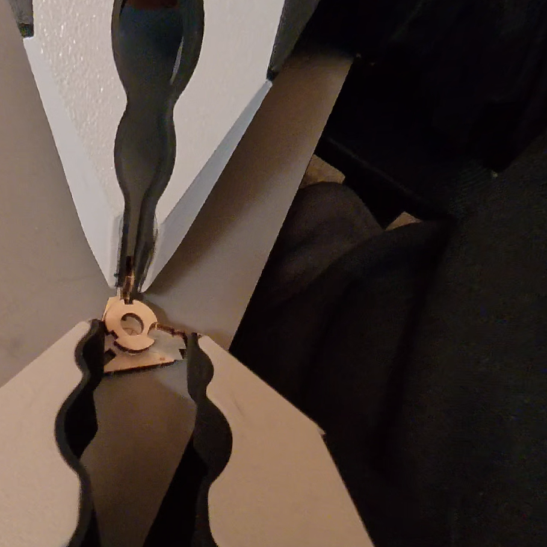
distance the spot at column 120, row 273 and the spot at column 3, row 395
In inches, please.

My estimate is 2.2 in.

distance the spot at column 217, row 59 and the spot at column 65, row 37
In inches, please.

My estimate is 1.4 in.

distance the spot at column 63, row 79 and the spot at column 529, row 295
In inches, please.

My estimate is 5.9 in.

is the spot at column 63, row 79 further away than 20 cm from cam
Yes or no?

no

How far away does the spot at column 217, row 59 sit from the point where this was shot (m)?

About 0.132 m from the camera.

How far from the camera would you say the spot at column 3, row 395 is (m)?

That's 0.090 m.

